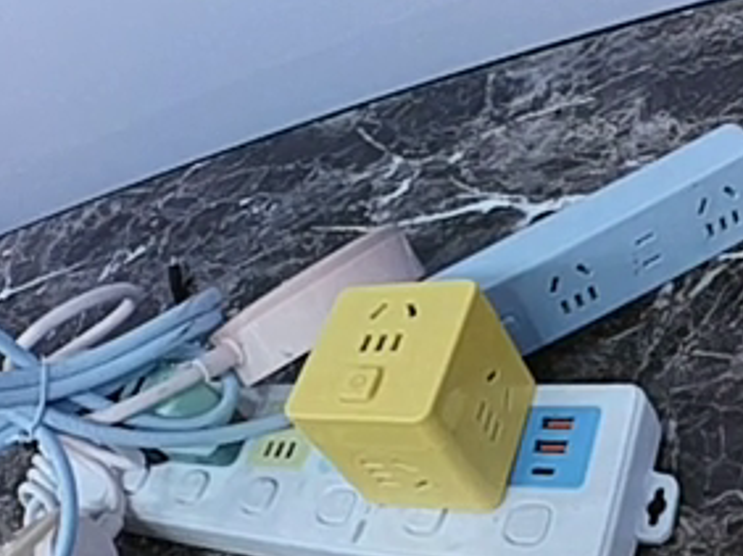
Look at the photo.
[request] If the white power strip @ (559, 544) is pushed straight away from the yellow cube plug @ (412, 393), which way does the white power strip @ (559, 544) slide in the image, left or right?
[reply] right
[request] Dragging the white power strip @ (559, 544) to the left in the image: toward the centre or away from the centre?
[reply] toward the centre
